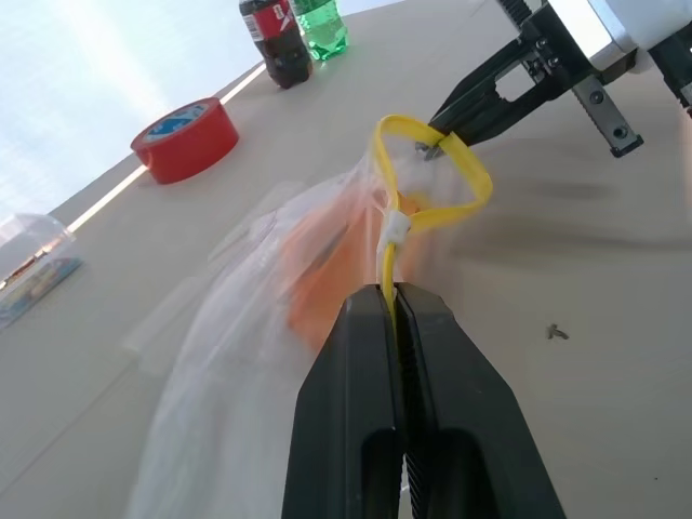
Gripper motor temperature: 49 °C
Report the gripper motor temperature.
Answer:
49 °C
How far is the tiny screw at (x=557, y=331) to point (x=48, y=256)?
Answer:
0.417 m
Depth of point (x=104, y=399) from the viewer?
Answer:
0.243 m
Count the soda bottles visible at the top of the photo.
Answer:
Two bottles
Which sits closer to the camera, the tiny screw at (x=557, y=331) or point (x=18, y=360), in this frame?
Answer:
The tiny screw at (x=557, y=331)
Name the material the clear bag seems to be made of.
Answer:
Thin, see-through plastic
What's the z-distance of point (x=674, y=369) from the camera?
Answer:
0.139 m
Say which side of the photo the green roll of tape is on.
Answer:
The roll of tape is red, not green, and it is on the left side.
